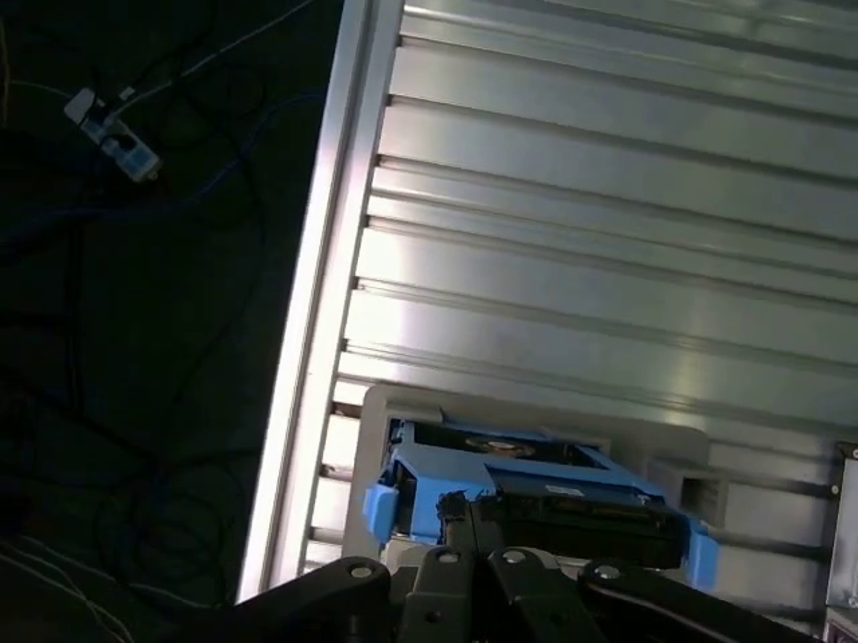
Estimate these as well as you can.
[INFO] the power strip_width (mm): 73
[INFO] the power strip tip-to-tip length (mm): 242
